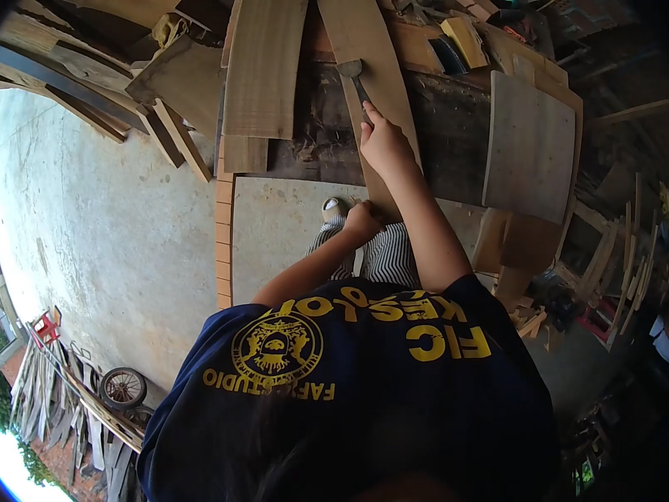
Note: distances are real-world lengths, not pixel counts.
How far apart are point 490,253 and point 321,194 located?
914mm

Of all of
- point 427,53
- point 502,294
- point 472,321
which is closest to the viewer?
point 472,321

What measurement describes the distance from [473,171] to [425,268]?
1.094 ft

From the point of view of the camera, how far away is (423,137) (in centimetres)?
49.5

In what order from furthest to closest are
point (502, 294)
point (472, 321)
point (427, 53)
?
1. point (502, 294)
2. point (427, 53)
3. point (472, 321)

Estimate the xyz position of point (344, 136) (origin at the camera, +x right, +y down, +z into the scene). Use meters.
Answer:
(0.024, -0.240, 0.505)

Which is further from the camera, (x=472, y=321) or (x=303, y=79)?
(x=303, y=79)

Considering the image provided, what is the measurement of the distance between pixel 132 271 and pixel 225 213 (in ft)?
5.377

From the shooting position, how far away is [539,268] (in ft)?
1.664

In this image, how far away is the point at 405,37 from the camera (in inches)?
15.69

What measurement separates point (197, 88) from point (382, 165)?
72.3cm

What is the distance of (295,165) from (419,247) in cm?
32.5

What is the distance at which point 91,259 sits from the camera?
1.526 m

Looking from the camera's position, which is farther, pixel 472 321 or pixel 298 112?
pixel 298 112

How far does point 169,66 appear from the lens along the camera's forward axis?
0.507 m

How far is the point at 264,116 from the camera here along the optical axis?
1.498ft

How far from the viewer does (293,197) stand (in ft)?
4.326

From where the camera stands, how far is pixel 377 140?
360 mm

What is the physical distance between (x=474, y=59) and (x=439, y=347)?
55.4 centimetres

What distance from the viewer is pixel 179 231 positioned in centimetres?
141.8

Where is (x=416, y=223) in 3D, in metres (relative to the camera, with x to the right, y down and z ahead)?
(0.114, -0.038, 0.342)

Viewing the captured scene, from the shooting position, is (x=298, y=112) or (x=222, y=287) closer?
(x=298, y=112)

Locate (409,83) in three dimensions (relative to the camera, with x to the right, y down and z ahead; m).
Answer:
(0.165, -0.361, 0.452)
